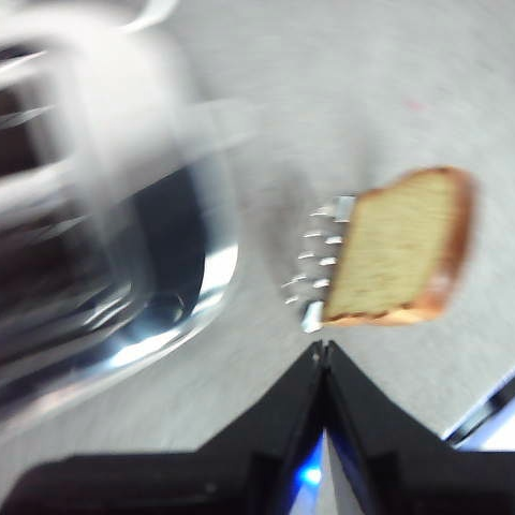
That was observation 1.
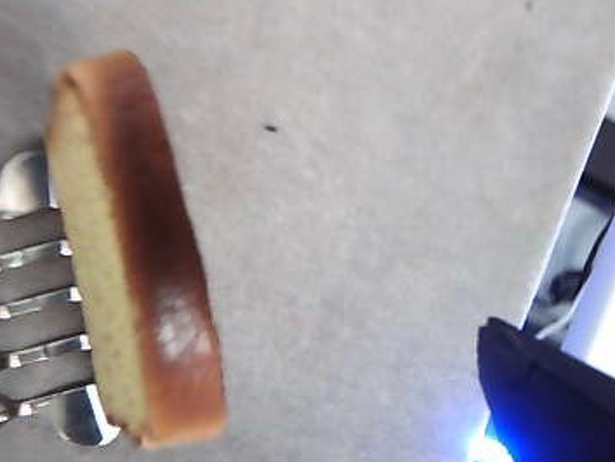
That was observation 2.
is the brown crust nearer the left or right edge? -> left
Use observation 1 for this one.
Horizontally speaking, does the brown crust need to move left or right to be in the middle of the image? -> left
